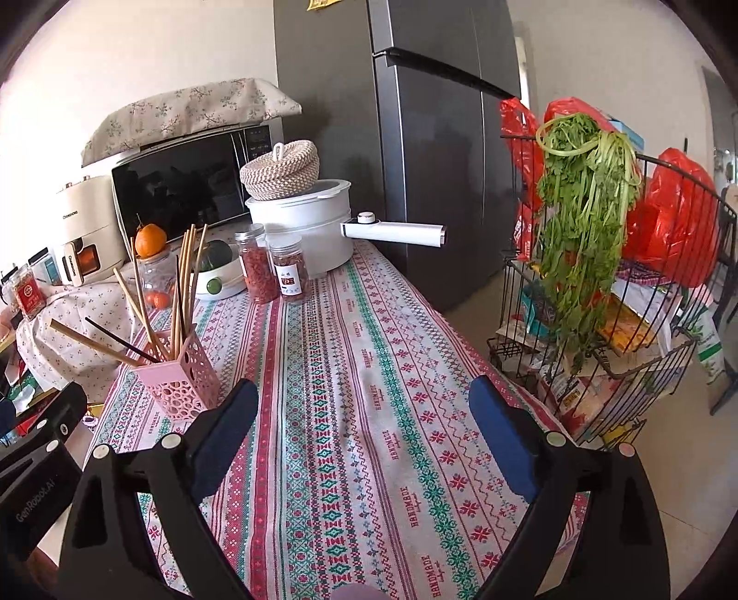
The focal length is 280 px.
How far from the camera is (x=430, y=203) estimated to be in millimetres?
709

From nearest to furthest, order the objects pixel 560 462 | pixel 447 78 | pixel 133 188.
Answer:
pixel 560 462 < pixel 133 188 < pixel 447 78

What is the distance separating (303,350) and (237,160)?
1.816 ft

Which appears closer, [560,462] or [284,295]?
[560,462]

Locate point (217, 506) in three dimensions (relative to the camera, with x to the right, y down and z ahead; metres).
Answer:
(-0.146, 0.200, 0.201)

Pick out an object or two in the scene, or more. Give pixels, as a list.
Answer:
- wire rack (618, 369)

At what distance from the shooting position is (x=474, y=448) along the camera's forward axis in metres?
0.238

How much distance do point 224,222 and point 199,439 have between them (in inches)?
29.97

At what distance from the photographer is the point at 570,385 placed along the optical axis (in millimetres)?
276

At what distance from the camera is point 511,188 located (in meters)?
1.019

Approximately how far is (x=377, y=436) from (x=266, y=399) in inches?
5.91

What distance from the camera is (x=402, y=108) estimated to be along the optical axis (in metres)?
0.534

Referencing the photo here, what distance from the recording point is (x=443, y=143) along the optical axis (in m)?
0.661

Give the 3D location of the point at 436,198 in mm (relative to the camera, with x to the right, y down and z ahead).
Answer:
(195, -289, 716)

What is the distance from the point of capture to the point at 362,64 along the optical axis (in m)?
0.531

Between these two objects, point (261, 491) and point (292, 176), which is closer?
point (261, 491)

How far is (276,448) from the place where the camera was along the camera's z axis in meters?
0.268

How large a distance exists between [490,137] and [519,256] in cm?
69.7
